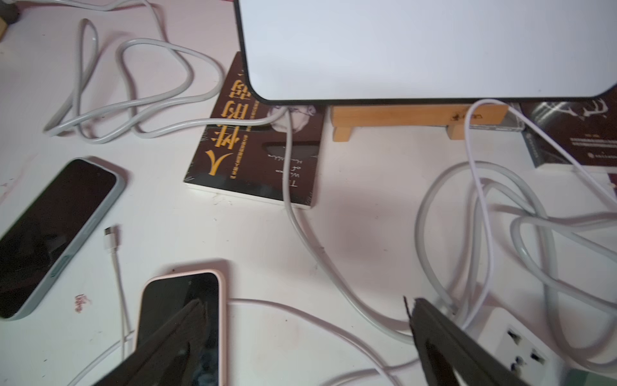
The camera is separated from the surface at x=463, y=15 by 198 millimeters.
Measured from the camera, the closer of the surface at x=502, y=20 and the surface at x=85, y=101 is the surface at x=502, y=20.
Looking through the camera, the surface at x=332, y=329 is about 202 millimeters away.
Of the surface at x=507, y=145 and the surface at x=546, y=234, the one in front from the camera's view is the surface at x=546, y=234.
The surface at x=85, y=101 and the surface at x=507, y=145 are 580 millimeters apart.
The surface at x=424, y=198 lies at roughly 255 millimeters from the camera.
